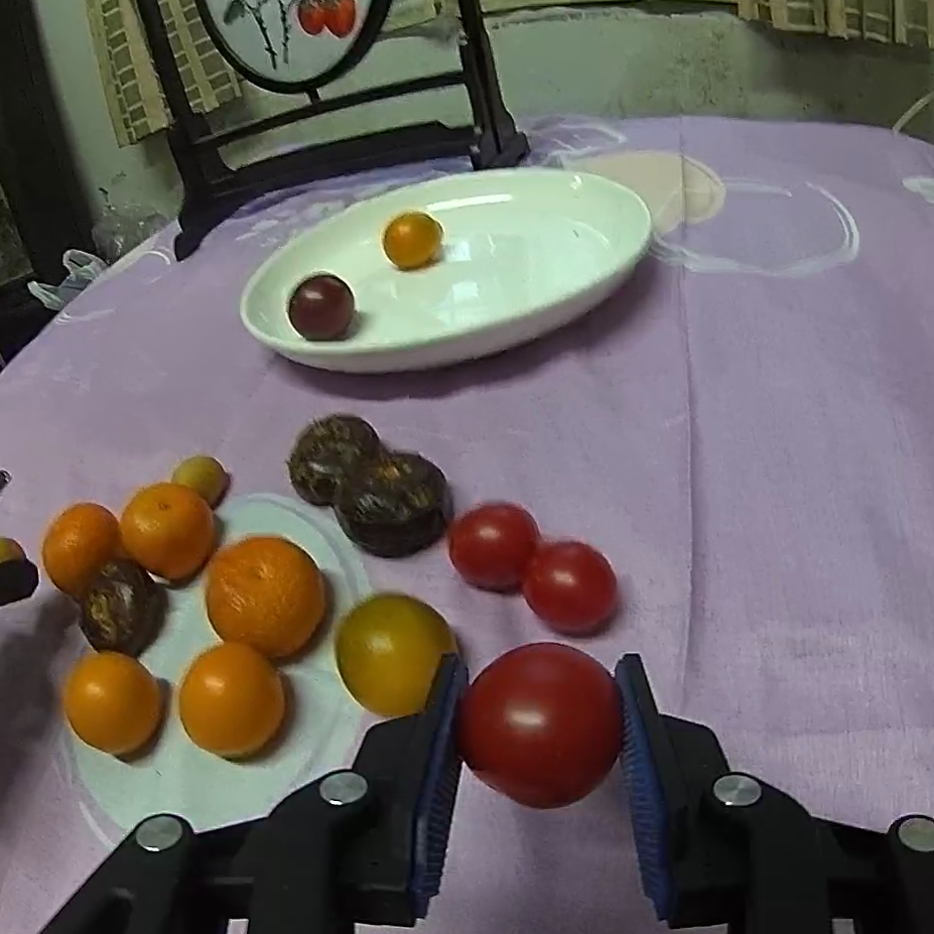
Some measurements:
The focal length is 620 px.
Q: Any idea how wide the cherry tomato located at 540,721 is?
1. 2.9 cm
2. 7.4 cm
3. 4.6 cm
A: 1.
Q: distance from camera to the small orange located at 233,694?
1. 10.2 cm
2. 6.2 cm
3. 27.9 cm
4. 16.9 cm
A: 4.
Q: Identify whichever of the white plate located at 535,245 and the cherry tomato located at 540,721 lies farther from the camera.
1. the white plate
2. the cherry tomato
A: 1.
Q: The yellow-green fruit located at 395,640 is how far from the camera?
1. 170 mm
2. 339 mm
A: 1.
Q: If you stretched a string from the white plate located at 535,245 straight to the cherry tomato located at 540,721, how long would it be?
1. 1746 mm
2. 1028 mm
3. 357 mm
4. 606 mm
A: 3.
